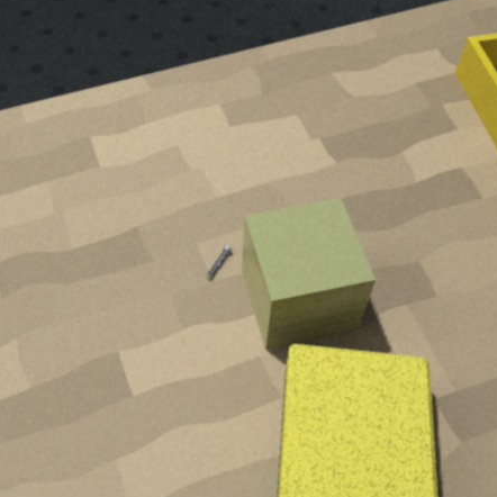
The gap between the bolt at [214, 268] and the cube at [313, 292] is 0.01 meters.
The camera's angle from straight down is 35 deg.
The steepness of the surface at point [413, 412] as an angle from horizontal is 0 deg.
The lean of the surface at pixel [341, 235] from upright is 90 deg.
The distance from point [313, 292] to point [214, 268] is 0.07 meters.
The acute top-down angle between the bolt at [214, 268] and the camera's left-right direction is 61 deg.
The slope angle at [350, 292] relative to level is 90 deg.
